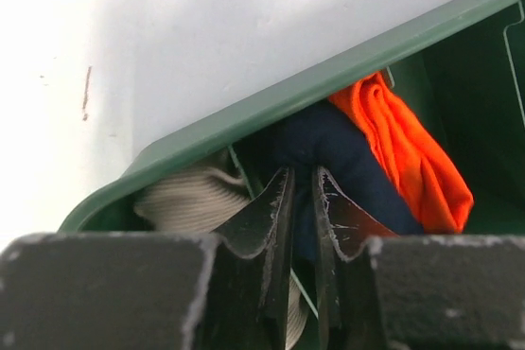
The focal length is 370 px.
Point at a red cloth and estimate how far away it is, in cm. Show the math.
Location: (419, 168)
Edge pixels: (386, 171), (432, 137)
Size in the image = sqrt((432 - 386)**2 + (171 - 137)**2) = 57 px
Actual size ~ 2.2 cm
Distance from the camera = focal length * actual size / size in the image = 370 * 2.2 / 57 = 14.3 cm
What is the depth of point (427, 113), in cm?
22.7
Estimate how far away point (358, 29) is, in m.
0.202
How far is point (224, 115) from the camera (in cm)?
14.8
